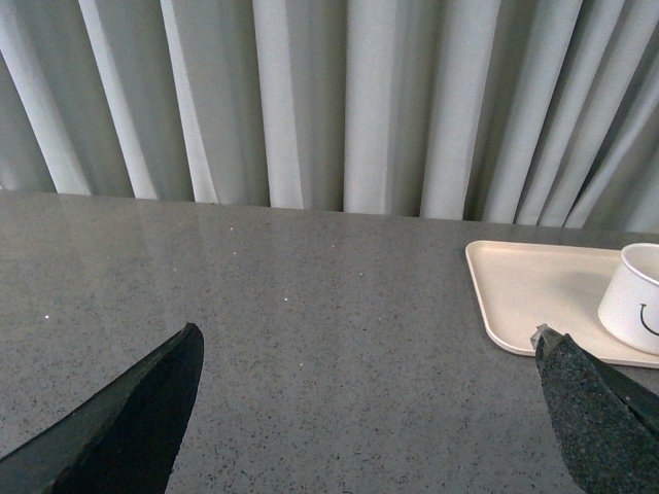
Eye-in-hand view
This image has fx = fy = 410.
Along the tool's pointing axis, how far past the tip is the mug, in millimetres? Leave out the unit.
247
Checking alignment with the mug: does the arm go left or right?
right
